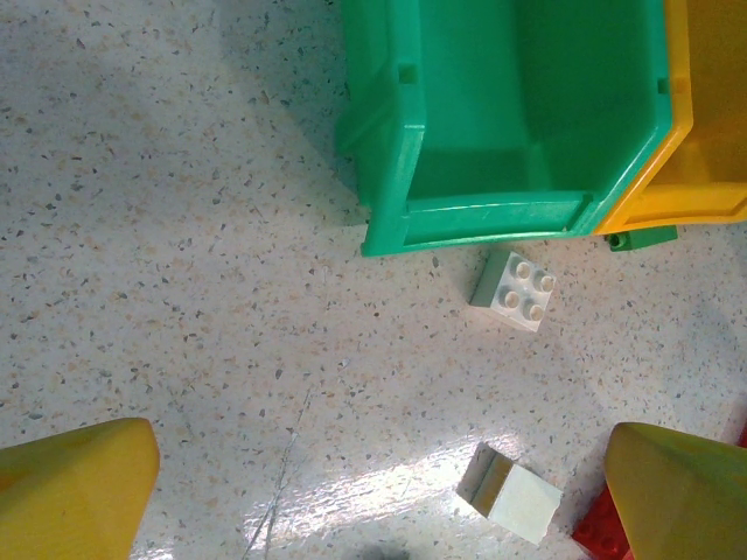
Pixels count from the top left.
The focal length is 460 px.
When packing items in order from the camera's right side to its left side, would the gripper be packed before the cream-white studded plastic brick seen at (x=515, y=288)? No
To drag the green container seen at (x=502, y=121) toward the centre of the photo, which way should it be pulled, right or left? Left
